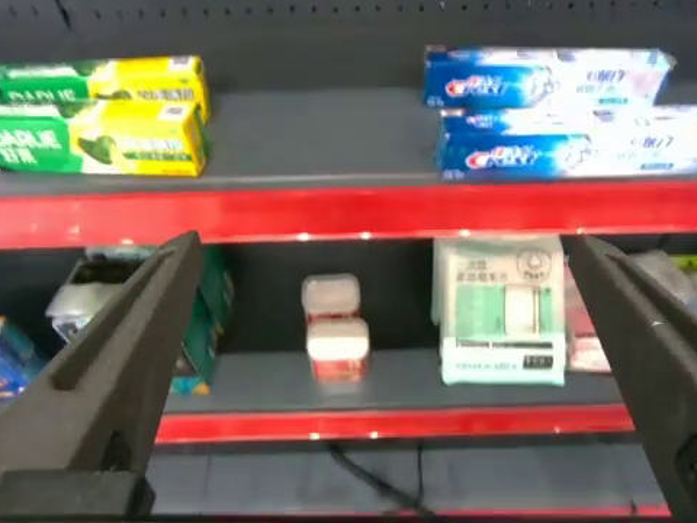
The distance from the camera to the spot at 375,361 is 0.687m.
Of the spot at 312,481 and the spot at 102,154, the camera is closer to the spot at 102,154.
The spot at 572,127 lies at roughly 0.330m from the camera.
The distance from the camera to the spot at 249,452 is 0.926m.
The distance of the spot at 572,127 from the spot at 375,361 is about 0.445m.
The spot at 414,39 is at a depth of 0.496m.
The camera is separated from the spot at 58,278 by 0.781m.
